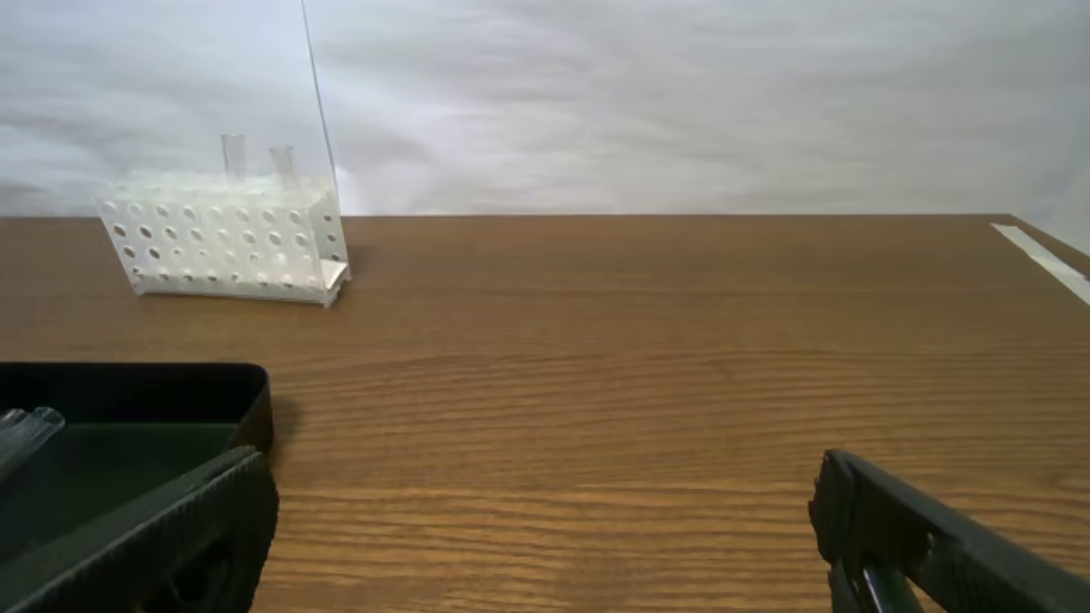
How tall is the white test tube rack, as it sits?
I'd say 9.1 cm.
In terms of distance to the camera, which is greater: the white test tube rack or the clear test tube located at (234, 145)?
That's the clear test tube.
